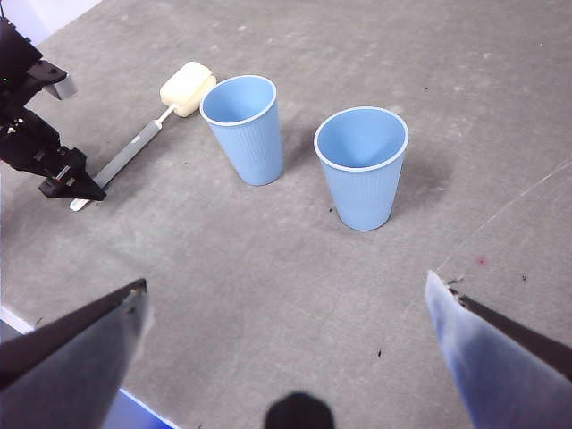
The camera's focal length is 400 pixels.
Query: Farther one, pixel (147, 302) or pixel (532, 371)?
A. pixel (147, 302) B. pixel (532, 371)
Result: A.
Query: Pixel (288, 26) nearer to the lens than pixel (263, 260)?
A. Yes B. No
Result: B.
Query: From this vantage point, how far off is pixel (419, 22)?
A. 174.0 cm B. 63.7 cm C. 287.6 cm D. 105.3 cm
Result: B.
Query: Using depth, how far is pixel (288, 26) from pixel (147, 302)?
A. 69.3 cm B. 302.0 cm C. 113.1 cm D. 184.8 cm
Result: A.
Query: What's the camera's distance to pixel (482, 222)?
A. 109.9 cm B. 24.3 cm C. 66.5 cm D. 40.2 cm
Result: D.
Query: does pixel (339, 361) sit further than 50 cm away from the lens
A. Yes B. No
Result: B.
